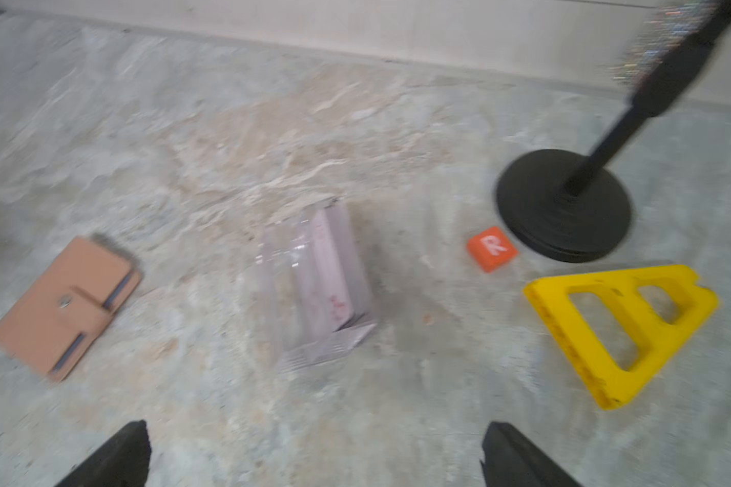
From this photo, how wide is the small orange square tile?
A. 36 mm
B. 131 mm
C. 69 mm
-> A.
How far away does the microphone stand sit from the point where this was shot?
A. 159 mm
B. 320 mm
-> B.
The microphone stand at [563, 212] from the small orange square tile at [491, 248], distance?
A. 48 mm
B. 239 mm
C. 140 mm
D. 82 mm
-> D.
